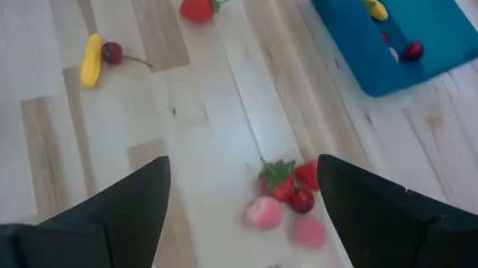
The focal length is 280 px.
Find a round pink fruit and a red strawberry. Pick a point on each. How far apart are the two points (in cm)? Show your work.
Round pink fruit: at (263, 213), depth ≈ 25.4 cm
Red strawberry: at (201, 5), depth ≈ 30.8 cm
Difference across the image ≈ 22.3 cm
Depth difference = 30.8 − 25.4 = 5.4 cm
Total distance = √(difference across the image² + depth difference²) = √(22.3² + 5.4²) = 22.9 cm
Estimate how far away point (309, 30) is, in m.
0.358
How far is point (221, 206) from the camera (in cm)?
27.6
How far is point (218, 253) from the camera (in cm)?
26.2
